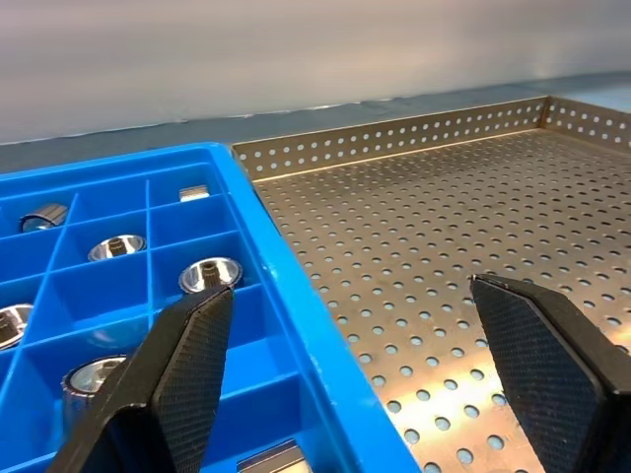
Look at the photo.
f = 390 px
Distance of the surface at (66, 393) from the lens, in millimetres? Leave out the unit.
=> 144
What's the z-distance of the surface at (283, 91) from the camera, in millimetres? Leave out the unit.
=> 572
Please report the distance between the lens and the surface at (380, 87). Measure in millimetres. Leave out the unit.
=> 610
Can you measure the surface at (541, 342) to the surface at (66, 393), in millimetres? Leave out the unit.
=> 158
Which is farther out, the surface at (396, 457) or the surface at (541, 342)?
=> surface at (396, 457)
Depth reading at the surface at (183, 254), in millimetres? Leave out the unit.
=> 214
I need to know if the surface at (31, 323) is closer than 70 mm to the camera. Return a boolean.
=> False
